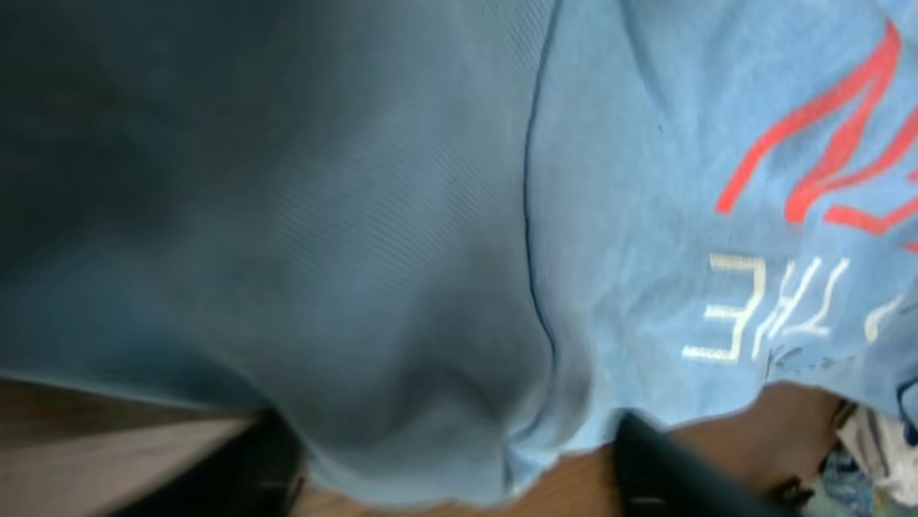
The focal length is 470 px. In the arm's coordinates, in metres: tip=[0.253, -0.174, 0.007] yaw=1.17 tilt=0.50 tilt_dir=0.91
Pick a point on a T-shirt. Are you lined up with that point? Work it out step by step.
T-shirt: pixel (448, 224)
Going straight down, the gripper lands at: (455, 424)
Offset right in the picture ≈ 0.005 m
Offset up in the picture ≈ 0.039 m
Picture right, in the arm's axes = (cos(yaw), sin(yaw)) = (cos(1.17), sin(1.17)) = (0.390, 0.921)
Picture up, in the arm's axes = (-sin(yaw), cos(yaw)) = (-0.921, 0.390)
Move = offset right × picture right + offset up × picture up = 0.005 × (0.390, 0.921) + 0.039 × (-0.921, 0.390) = (-0.034, 0.020) m
New position = tip + move = (0.253, -0.174) + (-0.034, 0.020) = (0.219, -0.154) m
Distance to move = √((-0.034)² + 0.020²) = 0.039 m
Lined up (within 0.02 m)? 0.039 ≥ 0.02, so no
